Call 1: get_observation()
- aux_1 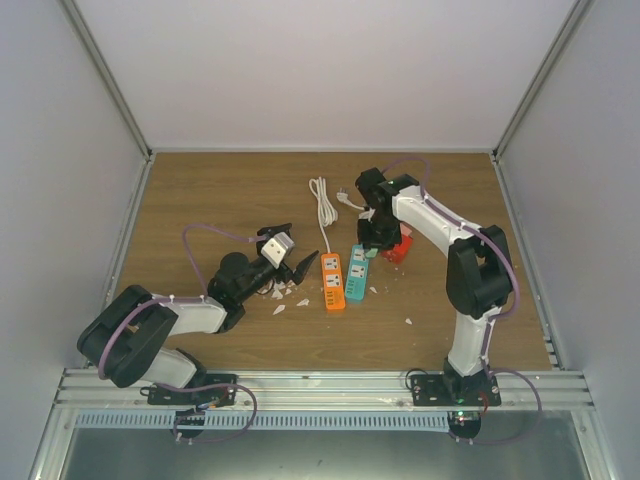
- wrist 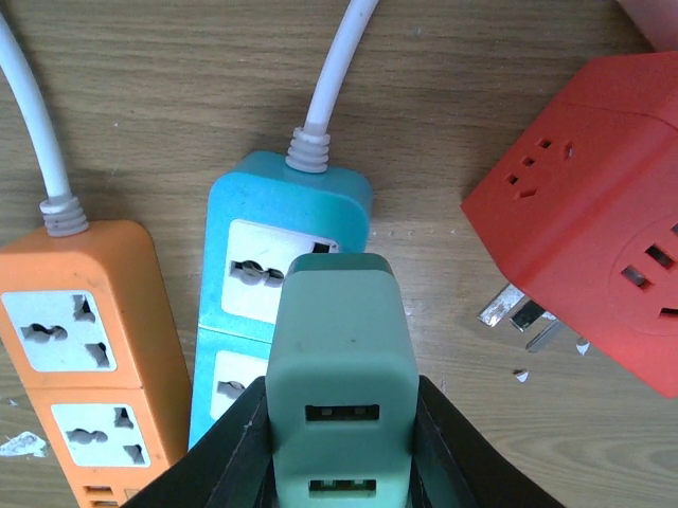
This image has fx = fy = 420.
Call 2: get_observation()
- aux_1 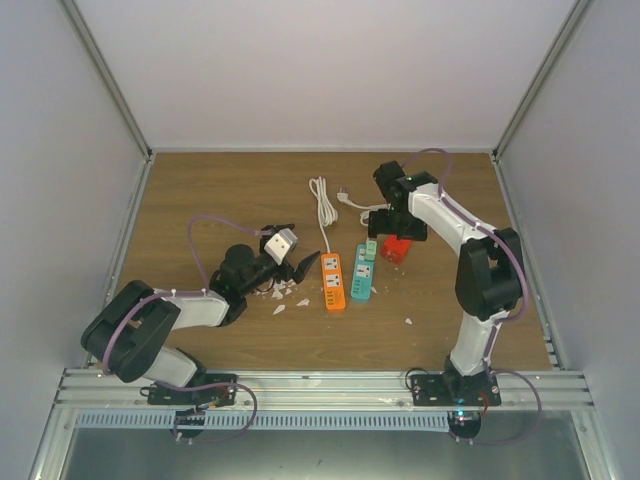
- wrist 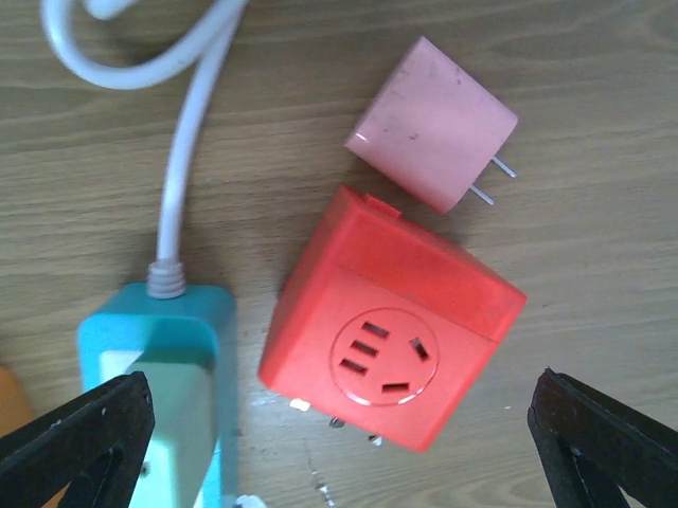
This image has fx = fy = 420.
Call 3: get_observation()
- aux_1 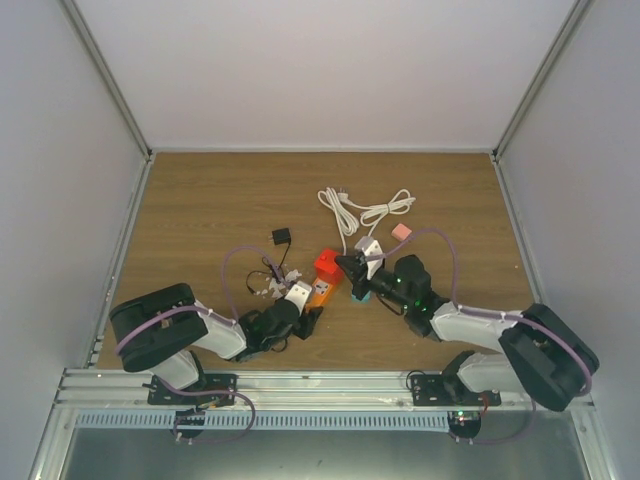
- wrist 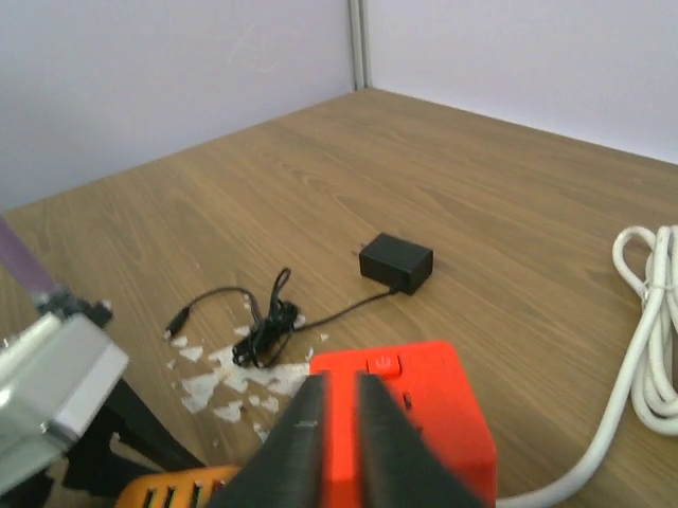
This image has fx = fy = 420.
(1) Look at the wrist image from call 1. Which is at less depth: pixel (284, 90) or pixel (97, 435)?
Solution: Pixel (284, 90).
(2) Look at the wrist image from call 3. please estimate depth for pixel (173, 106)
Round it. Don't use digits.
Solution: Sixty-three centimetres.
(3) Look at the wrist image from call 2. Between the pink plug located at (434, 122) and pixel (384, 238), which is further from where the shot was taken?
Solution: The pink plug located at (434, 122).
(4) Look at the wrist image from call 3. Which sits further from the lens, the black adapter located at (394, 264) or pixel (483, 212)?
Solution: Pixel (483, 212).
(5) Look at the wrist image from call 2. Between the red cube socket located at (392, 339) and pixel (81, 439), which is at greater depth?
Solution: The red cube socket located at (392, 339).
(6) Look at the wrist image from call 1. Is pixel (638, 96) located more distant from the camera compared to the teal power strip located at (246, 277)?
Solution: Nope.
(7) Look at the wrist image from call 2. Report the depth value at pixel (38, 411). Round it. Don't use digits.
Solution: Eighteen centimetres.
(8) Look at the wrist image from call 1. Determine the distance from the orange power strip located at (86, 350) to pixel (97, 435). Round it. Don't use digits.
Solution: Four centimetres.
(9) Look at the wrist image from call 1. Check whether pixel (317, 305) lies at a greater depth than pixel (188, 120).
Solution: Nope.
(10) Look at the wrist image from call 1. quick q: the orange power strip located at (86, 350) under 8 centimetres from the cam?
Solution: Nope.
